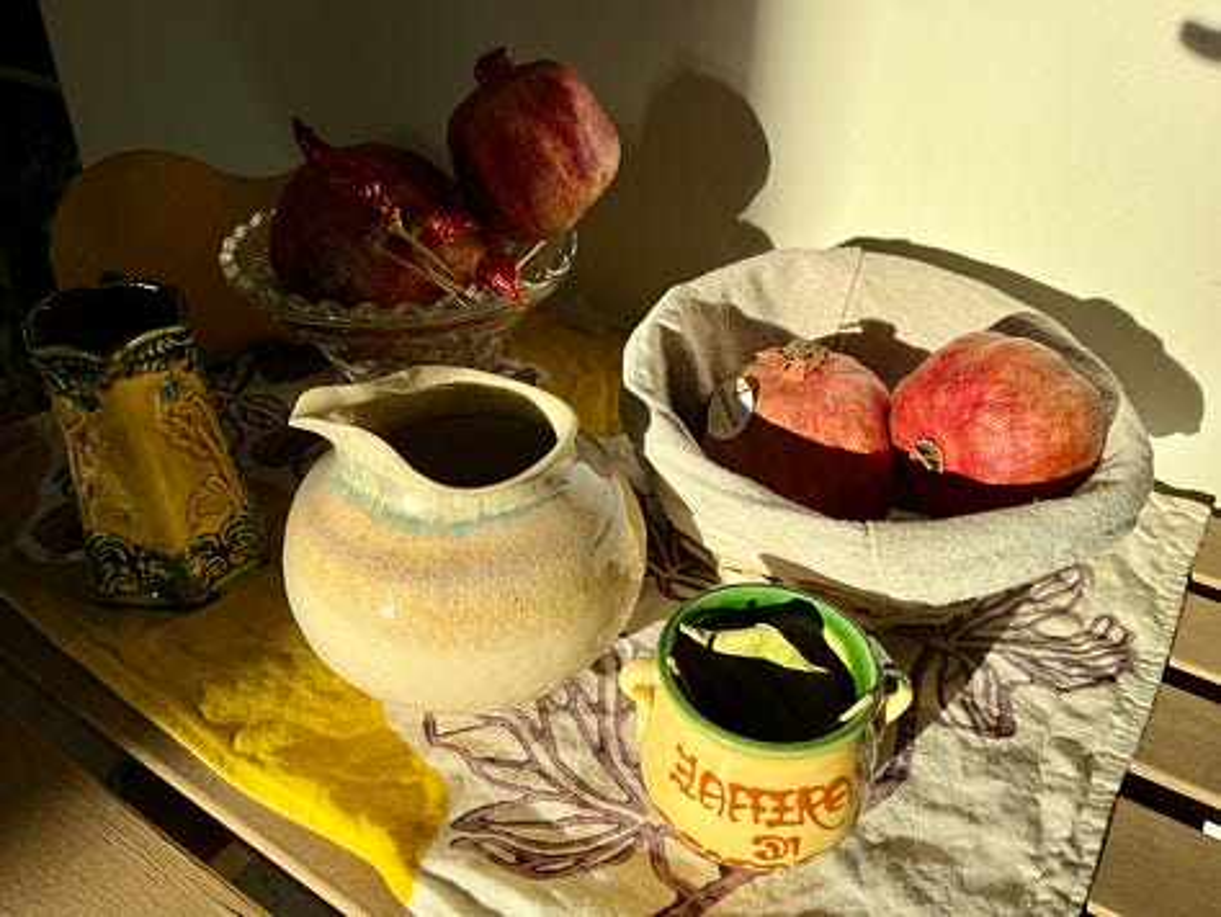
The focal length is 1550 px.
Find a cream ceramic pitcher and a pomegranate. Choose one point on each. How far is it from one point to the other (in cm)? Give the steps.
Cream ceramic pitcher: at (457, 539), depth ≈ 62.9 cm
Pomegranate: at (369, 227), depth ≈ 81.2 cm
Difference in the image plane ≈ 16.7 cm
Depth difference = 81.2 - 62.9 = 18.3 cm
Distance = √(difference in the image plane² + depth difference²) = √(16.7² + 18.3²) = 24.8 cm
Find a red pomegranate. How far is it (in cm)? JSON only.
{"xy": [995, 426], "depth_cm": 73.0}
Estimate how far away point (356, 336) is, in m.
0.826
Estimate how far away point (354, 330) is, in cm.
82.1
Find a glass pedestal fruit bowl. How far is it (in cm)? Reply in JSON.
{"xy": [403, 323], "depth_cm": 81.6}
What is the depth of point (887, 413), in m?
0.774
